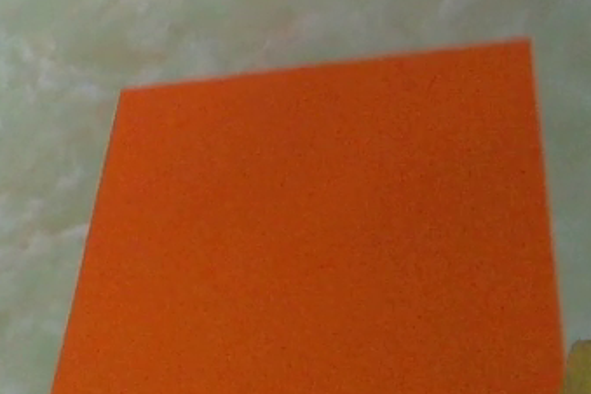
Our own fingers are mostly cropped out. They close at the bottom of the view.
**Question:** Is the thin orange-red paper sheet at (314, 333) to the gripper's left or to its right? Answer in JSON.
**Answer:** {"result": "right"}

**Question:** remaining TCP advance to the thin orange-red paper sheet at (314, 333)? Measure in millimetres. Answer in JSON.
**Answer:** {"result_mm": 128}

